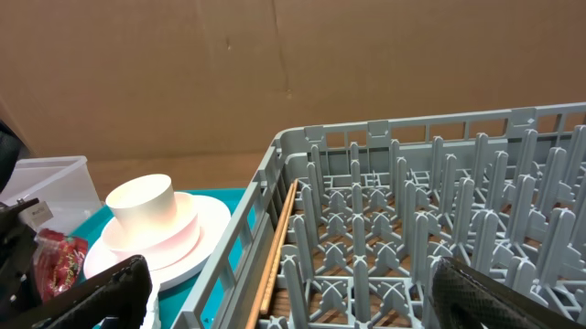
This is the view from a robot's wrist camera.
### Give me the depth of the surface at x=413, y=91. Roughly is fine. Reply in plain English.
Approximately 54 centimetres.

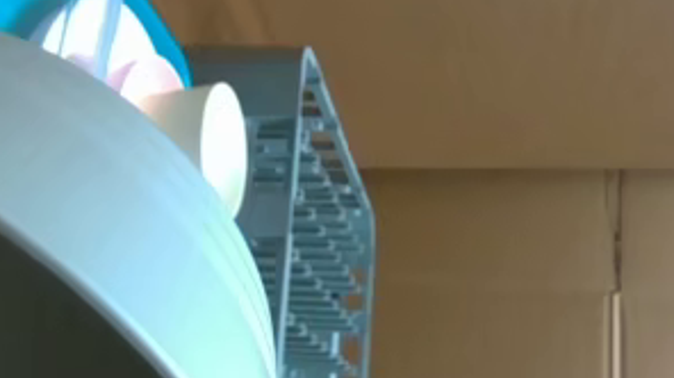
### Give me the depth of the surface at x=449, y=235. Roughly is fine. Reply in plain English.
Approximately 123 centimetres.

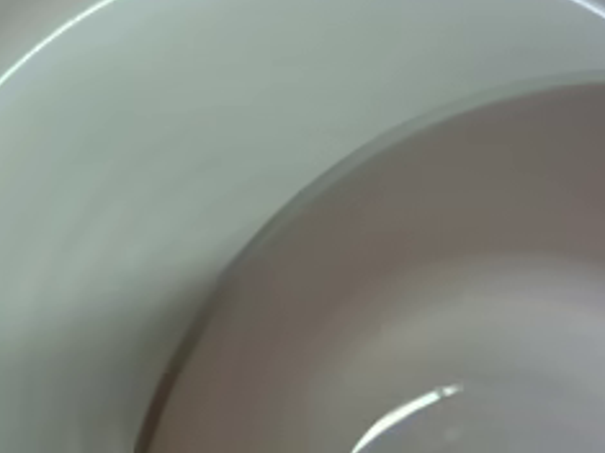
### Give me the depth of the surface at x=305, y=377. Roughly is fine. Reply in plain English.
Approximately 13 centimetres.

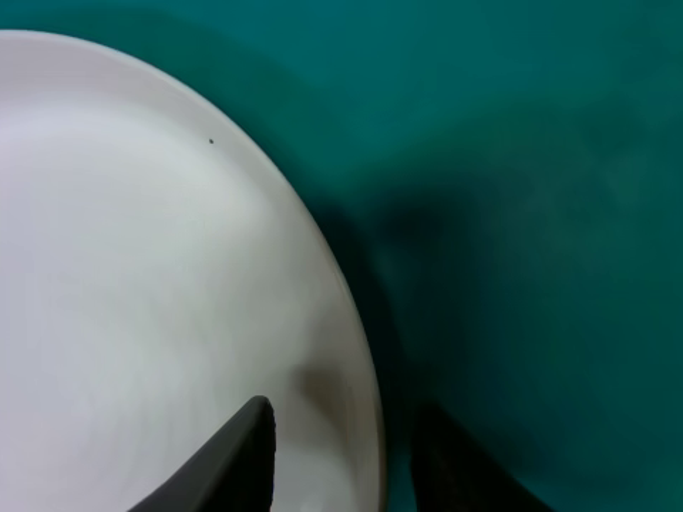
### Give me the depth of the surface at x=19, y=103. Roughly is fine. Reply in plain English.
Approximately 12 centimetres.

